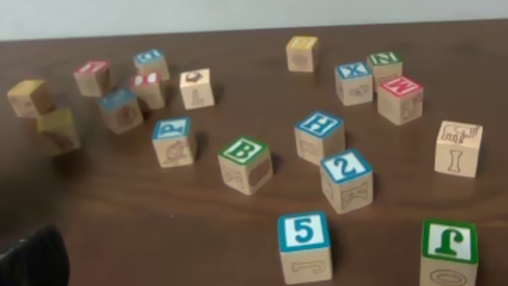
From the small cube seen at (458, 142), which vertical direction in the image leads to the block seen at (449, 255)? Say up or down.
Down
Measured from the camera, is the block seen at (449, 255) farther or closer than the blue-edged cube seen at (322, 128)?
Closer
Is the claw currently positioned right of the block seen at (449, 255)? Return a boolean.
False
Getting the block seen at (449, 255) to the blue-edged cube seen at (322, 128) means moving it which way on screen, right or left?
Left
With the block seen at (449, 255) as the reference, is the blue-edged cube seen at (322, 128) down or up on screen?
Up
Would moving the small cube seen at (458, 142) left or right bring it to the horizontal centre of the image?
Left
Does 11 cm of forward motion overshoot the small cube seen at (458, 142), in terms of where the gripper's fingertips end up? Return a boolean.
False
